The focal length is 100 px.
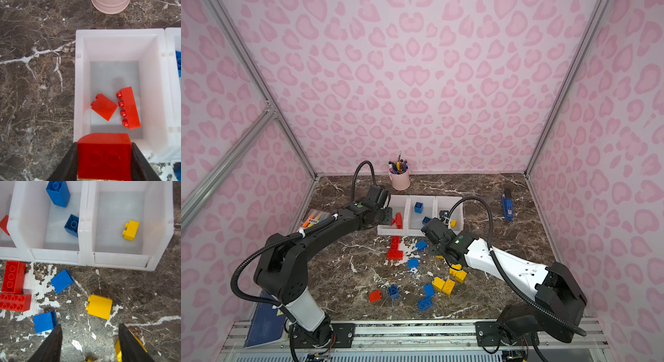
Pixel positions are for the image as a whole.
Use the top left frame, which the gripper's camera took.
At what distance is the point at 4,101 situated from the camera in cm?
22.7

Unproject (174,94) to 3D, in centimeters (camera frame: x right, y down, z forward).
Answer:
(10.3, 0.5, 11.3)

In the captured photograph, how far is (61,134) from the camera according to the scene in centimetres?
20.4

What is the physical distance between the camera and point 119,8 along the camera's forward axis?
215 millimetres

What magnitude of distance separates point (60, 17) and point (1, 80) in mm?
175

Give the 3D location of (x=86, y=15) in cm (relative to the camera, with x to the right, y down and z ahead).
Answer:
(-0.7, -15.7, 23.1)

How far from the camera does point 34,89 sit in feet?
0.732

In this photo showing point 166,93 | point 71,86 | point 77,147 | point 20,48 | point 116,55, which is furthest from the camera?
point 20,48

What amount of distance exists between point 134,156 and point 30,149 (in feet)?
0.692

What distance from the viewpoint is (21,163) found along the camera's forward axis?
207 mm

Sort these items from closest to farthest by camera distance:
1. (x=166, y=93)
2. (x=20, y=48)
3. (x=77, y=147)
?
(x=77, y=147) → (x=166, y=93) → (x=20, y=48)

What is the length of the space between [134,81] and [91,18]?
0.162 m

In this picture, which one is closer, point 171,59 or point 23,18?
point 171,59

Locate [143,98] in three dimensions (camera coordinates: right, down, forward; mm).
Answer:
(97, 13, 173)

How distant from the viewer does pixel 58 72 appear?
0.222 meters

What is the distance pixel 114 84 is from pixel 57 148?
0.515 feet

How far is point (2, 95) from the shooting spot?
23.0cm

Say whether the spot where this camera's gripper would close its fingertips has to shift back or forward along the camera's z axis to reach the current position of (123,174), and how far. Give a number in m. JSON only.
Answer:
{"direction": "back", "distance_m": 0.029}

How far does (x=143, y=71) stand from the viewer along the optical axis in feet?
0.561

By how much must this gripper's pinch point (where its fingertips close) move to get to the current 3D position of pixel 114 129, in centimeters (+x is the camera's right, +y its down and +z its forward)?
(3.5, 1.8, 9.7)

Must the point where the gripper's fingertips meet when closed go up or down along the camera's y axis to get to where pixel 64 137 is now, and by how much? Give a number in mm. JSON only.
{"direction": "down", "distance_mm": 32}

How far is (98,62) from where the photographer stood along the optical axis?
0.689ft

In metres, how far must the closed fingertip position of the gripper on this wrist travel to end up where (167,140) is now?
0.080

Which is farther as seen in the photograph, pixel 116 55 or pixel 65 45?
pixel 65 45

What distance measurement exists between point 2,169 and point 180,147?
0.292 metres

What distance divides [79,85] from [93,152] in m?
0.078

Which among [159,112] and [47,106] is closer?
[159,112]
